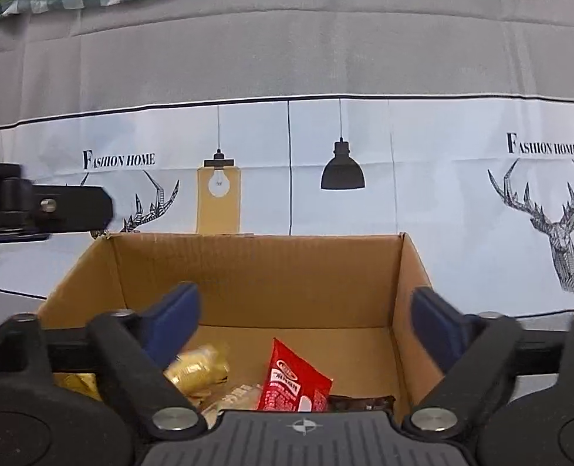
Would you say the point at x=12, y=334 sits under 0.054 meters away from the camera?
No

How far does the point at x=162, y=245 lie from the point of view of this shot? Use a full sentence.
The estimated depth of the point at x=162, y=245 from the camera is 0.391 meters.

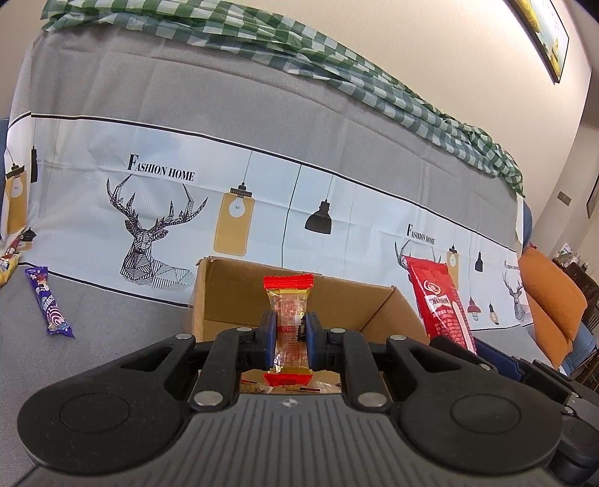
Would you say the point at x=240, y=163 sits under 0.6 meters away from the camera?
Yes

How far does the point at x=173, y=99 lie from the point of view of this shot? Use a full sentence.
The estimated depth of the point at x=173, y=99 from the camera is 0.405 meters.

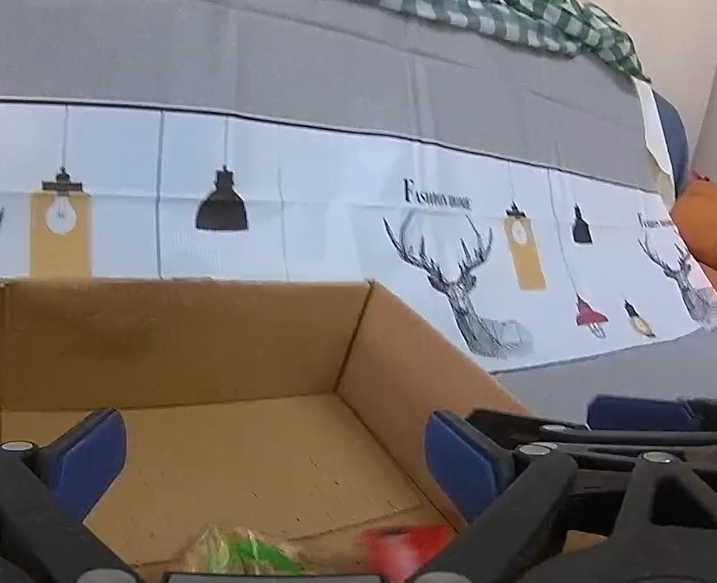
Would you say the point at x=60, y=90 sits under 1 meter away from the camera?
Yes

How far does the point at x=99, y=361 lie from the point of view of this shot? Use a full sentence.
The estimated depth of the point at x=99, y=361 from the camera is 0.349 meters.

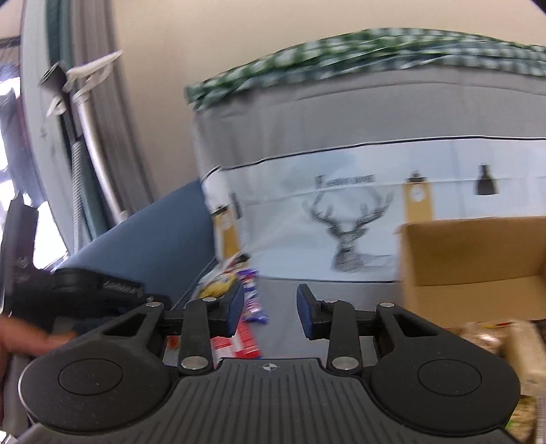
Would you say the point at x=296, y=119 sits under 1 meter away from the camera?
Yes

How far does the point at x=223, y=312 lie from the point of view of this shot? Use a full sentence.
The estimated depth of the point at x=223, y=312 from the camera is 0.094 meters.

